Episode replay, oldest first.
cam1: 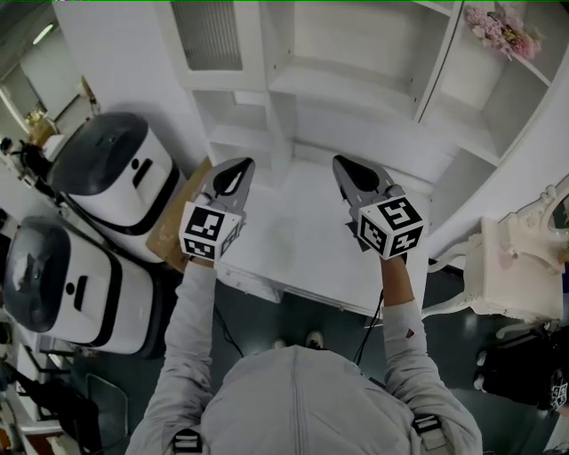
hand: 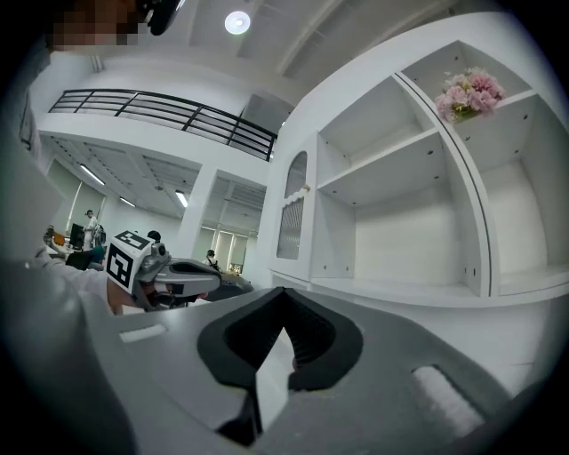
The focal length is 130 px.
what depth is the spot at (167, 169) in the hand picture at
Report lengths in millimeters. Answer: 2028 mm
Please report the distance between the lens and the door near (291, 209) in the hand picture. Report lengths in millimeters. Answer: 589 mm
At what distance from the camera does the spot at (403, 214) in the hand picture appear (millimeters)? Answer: 380 mm
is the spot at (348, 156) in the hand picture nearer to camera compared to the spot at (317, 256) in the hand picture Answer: nope
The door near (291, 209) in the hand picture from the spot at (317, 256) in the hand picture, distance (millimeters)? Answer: 252 mm
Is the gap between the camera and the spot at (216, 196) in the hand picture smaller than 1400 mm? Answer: nope
